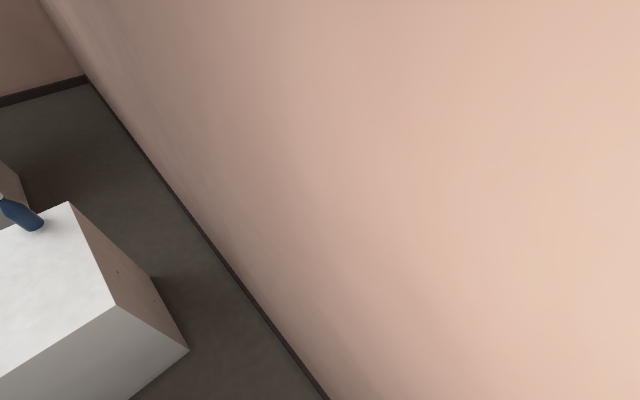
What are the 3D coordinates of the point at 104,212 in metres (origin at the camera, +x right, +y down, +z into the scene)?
(-1.539, 0.089, 1.968)

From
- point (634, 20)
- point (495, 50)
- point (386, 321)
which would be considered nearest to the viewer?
point (634, 20)

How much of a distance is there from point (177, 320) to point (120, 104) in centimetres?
132.1

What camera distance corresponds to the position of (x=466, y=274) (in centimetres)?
20.9

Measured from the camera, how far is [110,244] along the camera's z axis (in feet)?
4.280

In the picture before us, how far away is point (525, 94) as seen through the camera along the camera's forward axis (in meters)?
0.124

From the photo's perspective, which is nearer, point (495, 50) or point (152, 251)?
point (495, 50)

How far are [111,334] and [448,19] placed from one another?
1.255 meters

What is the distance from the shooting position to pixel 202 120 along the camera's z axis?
0.528 m

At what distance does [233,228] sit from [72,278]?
572mm

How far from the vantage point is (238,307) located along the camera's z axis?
1612 mm

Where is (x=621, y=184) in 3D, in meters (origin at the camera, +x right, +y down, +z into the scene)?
(0.125, -0.006, 0.115)

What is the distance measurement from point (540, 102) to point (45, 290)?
1.295m

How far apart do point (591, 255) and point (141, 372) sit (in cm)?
164.3

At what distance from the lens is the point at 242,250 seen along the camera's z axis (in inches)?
38.93

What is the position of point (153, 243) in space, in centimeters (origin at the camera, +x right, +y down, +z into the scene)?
(-111.0, 29.0, 183.8)

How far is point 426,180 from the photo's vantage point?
19.2 cm

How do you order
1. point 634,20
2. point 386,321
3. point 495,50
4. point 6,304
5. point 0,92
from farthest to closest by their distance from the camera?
1. point 0,92
2. point 6,304
3. point 386,321
4. point 495,50
5. point 634,20

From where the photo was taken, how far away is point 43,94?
278.3 cm

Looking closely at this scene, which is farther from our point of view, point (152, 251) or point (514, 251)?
point (152, 251)

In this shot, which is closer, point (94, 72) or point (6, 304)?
point (6, 304)

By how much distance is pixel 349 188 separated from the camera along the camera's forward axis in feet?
0.881

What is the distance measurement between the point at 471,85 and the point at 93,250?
1.280 meters
